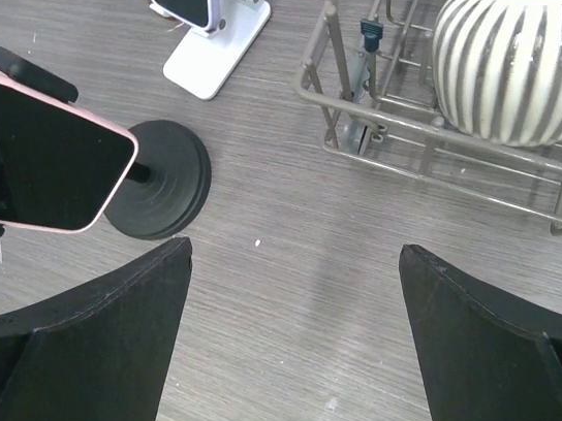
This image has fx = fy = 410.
Prompt: Give me the depth of the spot at pixel 449,222. Round it. Reply in plain English.
Response: The depth is 12 in.

Prompt: How far is the spot at pixel 149,380 to the spot at pixel 510,193? Round it. Reply in plain English.
Response: About 11 in.

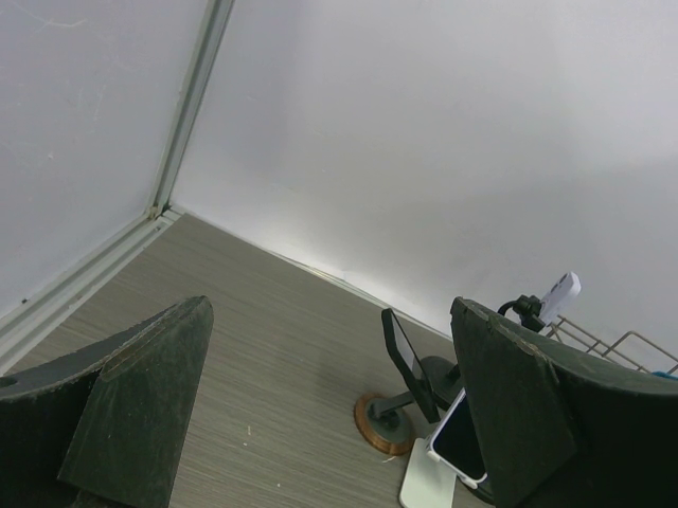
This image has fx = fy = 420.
Prompt: Give me the depth of the spot at pixel 405,125. Round it. Reply in plain English.
Response: The depth is 27 in.

Prompt: How far is the spot at pixel 326,384 to the spot at pixel 438,439? Round it. Reply in plain English.
Response: About 7 in.

